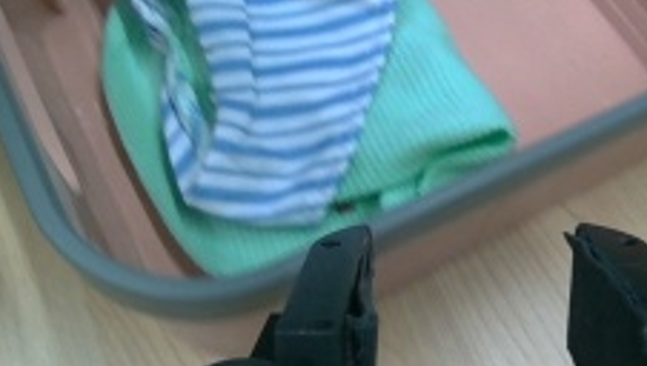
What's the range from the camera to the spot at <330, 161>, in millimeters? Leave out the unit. 222
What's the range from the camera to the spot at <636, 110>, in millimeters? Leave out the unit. 156
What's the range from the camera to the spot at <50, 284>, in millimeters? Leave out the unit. 223
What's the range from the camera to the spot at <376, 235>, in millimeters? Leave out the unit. 135
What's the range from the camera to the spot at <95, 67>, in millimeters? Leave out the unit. 261
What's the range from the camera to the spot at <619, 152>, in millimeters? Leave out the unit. 210
